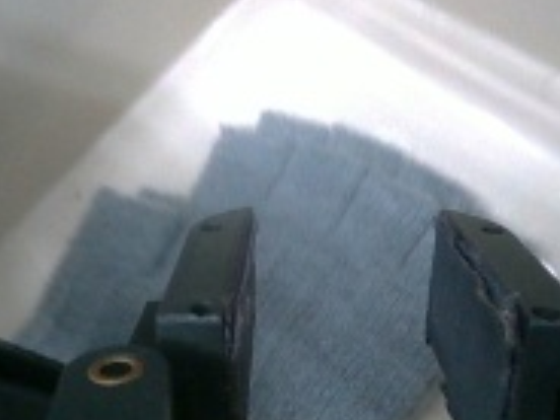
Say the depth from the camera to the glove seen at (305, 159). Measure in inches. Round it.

8

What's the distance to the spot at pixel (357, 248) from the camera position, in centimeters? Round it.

19

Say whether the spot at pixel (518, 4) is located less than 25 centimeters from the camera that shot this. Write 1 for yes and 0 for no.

1

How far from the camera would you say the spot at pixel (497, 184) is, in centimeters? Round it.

19

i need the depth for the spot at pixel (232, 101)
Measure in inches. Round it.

9

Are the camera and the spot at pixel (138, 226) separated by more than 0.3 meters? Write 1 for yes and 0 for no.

0

